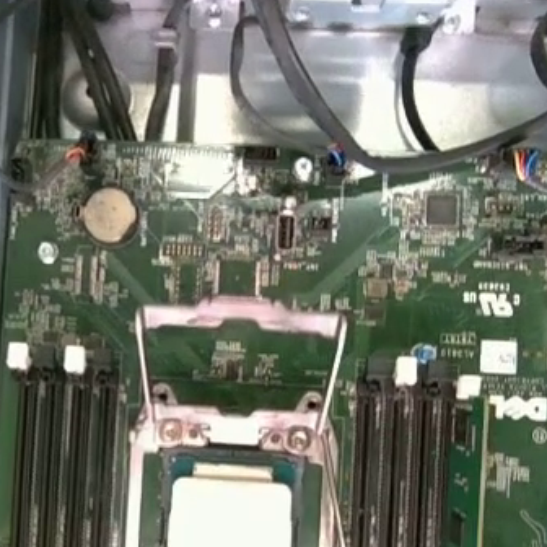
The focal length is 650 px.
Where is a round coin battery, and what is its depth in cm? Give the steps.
Location: (109, 214)
Endpoints: (93, 193), (126, 237)
Apparent size = sqrt((126 - 93)^2 + (237 - 193)^2) = 55 px
True size: about 2.1 cm
Depth = focal length * true size / apparent size = 650 * 2.1 / 55 = 24.8 cm
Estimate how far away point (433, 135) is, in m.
0.25
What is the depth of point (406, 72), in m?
0.25
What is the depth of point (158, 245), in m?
0.24
